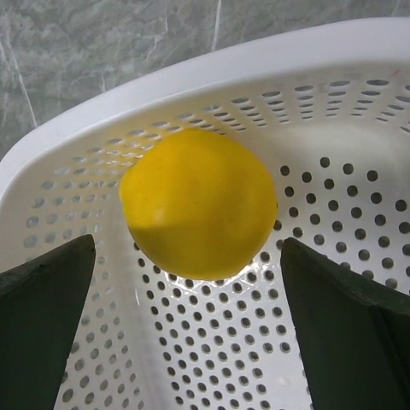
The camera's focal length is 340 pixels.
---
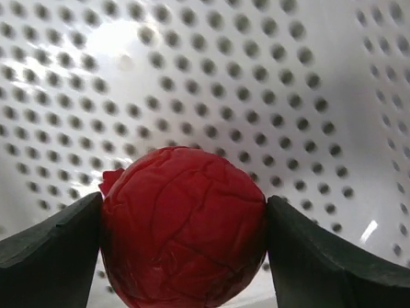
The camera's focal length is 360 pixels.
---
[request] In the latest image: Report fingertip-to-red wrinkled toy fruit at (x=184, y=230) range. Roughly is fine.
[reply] The red wrinkled toy fruit at (x=184, y=230) lies roughly 3 centimeters from the fingertips.
